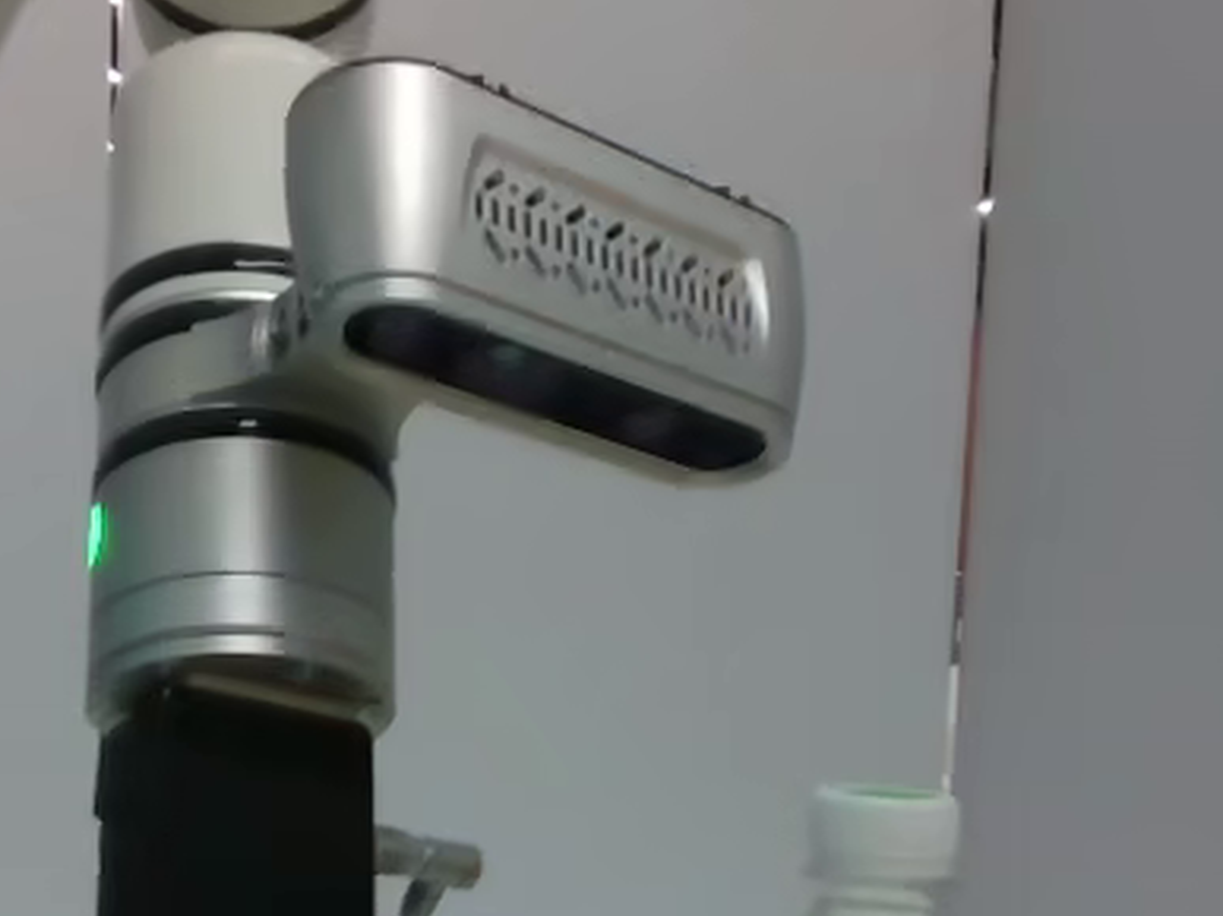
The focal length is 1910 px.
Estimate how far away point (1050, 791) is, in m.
0.85
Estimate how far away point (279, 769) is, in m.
0.32
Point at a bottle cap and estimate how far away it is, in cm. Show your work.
Location: (870, 832)
Edges: (809, 830), (958, 836)
Apparent size = sqrt((958 - 809)^2 + (836 - 830)^2) = 149 px
Physical size ≈ 3.1 cm
Distance from the camera = focal length * physical size / apparent size = 1910 * 3.1 / 149 = 39.7 cm
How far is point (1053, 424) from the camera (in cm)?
85.1
